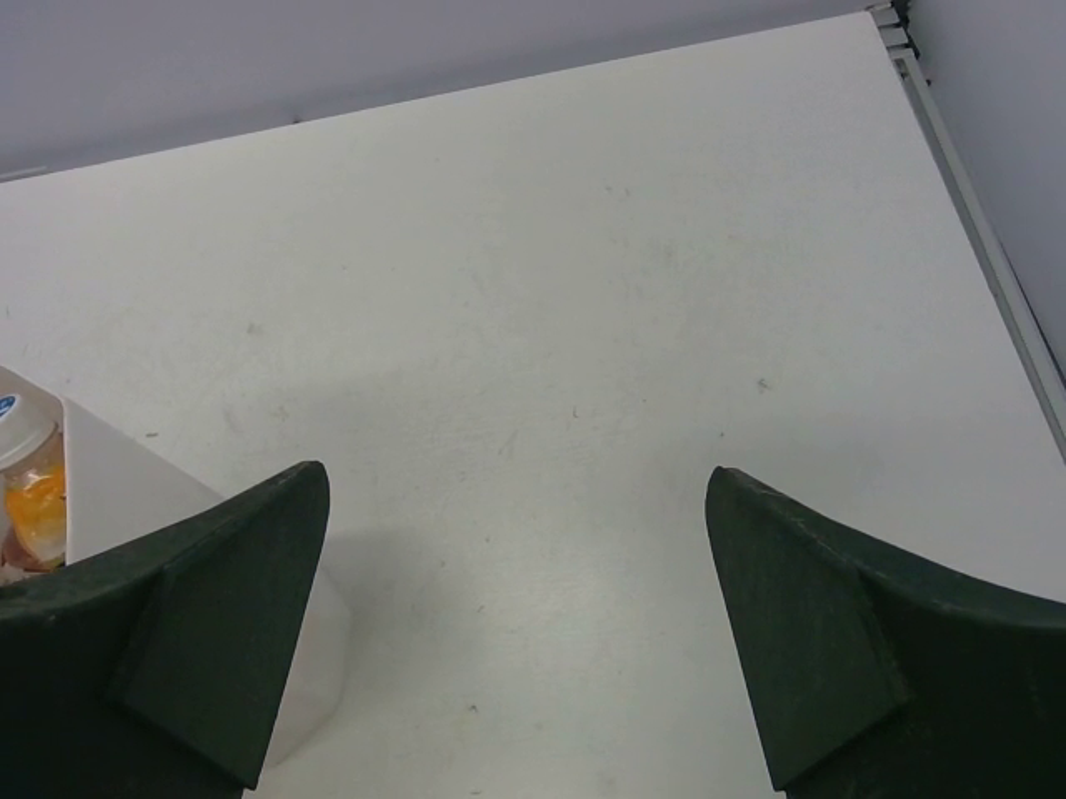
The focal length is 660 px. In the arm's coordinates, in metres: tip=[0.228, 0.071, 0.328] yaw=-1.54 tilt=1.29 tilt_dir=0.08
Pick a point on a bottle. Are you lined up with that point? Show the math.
Bottle: pixel (30, 440)
Where the gripper would land if it went straight down: (613, 620)
Gap right in the picture ≈ -0.230 m
Gap up in the picture ≈ 0.053 m
Picture right, in the arm's axes = (cos(yaw), sin(yaw)) = (cos(-1.54), sin(-1.54)) = (0.031, -1.000)
Picture up, in the arm's axes = (-sin(yaw), cos(yaw)) = (1.000, 0.031)
Move = gap right * picture right + gap up * picture up = -0.230 * (0.031, -1.000) + 0.053 * (1.000, 0.031) = (0.046, 0.232) m
Target = tip + move = (0.228, 0.071) + (0.046, 0.232) = (0.274, 0.303) m
Length of the move = sqrt(0.046^2 + 0.232^2) = 0.237 m
Lined up (within 0.02 m)? 0.237 >= 0.02, so no
